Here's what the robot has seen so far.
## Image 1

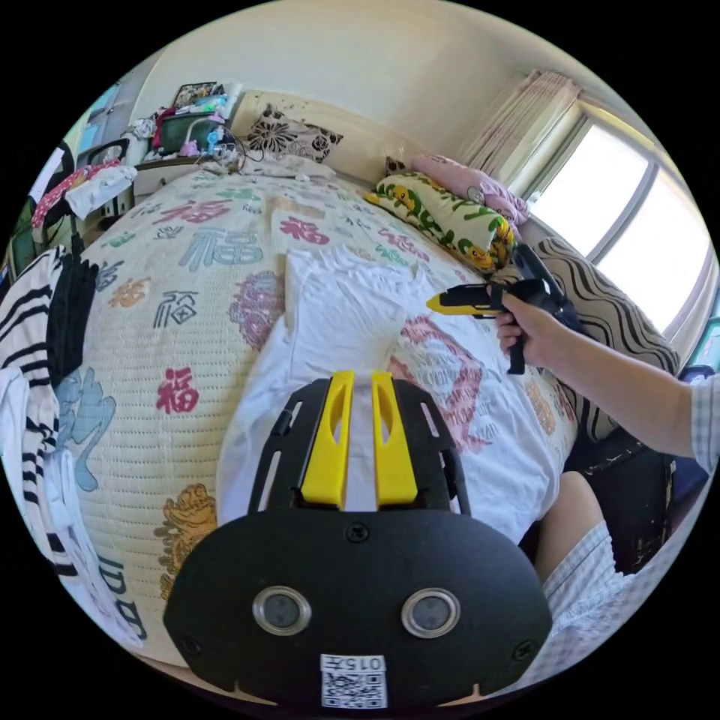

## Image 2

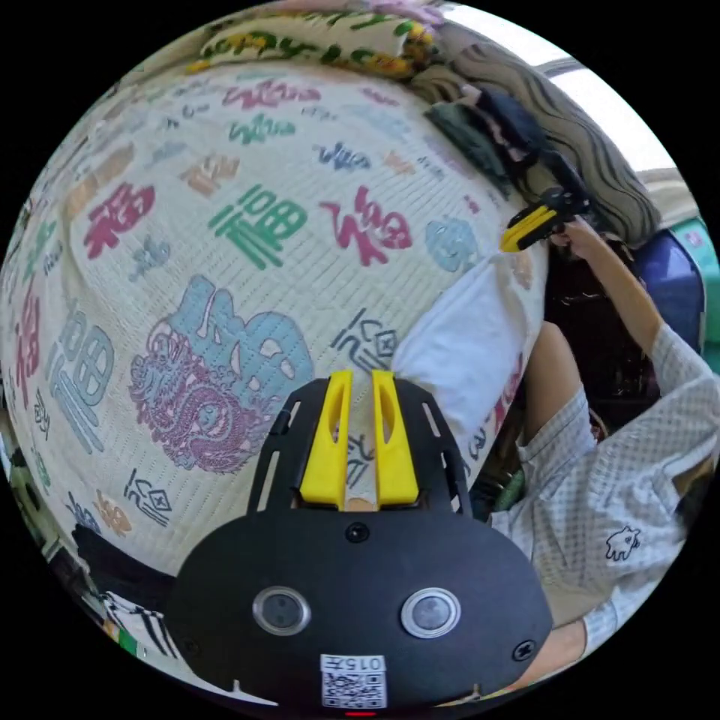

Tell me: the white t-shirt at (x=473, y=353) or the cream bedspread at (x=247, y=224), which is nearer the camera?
the cream bedspread
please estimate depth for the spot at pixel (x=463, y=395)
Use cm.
31.7 cm
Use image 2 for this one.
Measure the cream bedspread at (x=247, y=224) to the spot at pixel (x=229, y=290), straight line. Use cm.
8.9 cm
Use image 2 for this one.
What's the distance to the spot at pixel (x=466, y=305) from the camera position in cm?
32.2 cm
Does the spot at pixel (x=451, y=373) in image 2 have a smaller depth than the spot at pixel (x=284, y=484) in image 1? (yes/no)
no
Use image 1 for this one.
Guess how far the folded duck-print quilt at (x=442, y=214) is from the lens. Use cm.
100.1 cm
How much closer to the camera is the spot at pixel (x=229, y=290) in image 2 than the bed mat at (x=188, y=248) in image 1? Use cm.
8.2 cm
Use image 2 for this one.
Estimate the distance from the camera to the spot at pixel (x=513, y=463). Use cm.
46.7 cm
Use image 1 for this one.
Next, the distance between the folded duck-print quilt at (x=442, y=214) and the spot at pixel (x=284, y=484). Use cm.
142.6 cm
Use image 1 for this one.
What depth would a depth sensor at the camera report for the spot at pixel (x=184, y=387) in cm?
17.8 cm
